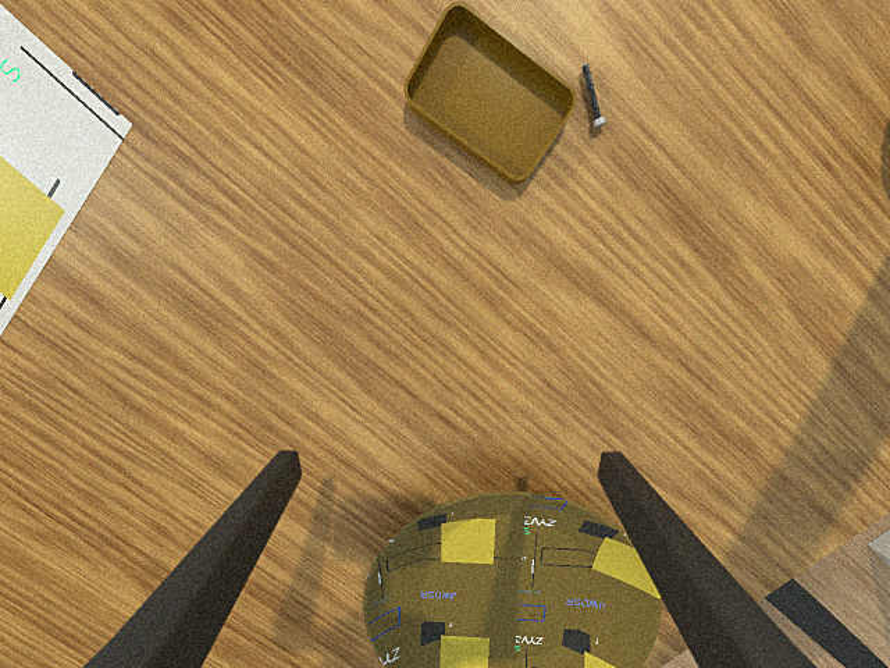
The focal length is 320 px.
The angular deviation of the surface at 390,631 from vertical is 58°.
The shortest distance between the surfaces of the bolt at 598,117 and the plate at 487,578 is 7.0 inches.
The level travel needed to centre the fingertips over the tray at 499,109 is 5.5 inches.
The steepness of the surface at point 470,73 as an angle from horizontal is 0°.
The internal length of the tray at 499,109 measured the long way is 2.5 inches.
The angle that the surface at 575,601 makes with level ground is 0°.
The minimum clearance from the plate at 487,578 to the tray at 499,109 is 6.0 inches.
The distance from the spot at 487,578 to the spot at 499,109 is 10.2 inches.
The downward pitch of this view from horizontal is 77°.
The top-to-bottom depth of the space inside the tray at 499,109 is 0.3 inches.
